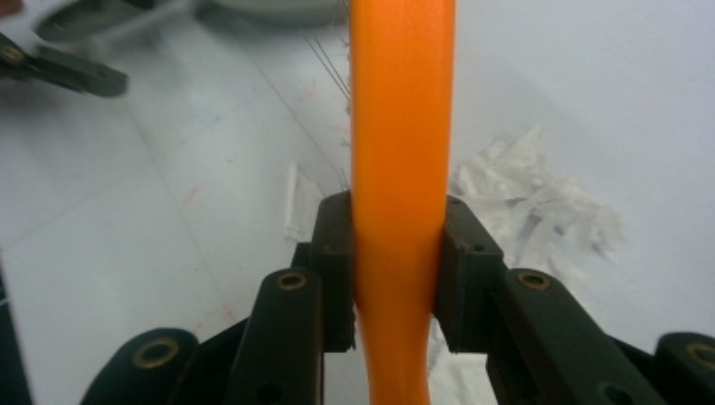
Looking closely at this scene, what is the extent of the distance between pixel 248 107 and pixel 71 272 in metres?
0.145

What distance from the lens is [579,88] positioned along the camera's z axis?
22.5cm

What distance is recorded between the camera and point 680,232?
0.610 ft

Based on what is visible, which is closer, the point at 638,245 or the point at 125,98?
the point at 638,245

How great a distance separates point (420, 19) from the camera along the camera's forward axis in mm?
74

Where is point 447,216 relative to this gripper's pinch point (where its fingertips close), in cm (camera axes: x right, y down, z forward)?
(1.4, -0.3, -2.1)

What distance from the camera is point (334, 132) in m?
0.231

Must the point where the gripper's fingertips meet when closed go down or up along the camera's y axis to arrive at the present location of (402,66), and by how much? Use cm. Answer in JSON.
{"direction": "up", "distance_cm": 3.5}

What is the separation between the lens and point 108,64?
27.0 centimetres

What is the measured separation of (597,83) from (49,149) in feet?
1.182

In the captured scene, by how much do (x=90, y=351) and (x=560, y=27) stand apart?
1.135 feet

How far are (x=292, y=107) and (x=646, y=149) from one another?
0.212m

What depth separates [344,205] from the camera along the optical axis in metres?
0.101

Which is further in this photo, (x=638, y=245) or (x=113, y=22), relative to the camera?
(x=113, y=22)

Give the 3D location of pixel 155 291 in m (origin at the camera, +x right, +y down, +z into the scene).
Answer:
(-0.112, 0.050, 0.204)

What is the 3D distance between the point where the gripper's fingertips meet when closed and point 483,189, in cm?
11.3

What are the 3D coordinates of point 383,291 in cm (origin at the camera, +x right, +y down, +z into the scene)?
(0.6, 2.1, 8.8)

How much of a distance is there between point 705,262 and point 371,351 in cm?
18.9

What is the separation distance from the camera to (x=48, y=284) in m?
0.212

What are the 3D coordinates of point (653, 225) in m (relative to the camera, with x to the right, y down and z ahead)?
(0.154, 0.012, 0.189)

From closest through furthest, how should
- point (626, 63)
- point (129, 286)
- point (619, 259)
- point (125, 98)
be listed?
point (619, 259), point (129, 286), point (626, 63), point (125, 98)

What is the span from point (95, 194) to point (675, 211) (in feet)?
1.099

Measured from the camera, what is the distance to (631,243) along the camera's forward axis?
18.7 centimetres

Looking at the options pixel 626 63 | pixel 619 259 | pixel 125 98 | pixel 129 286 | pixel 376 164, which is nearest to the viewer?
pixel 376 164

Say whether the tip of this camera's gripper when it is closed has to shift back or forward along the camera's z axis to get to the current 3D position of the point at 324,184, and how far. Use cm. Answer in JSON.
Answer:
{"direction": "forward", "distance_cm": 10.6}

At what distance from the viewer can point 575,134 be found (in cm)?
21.3
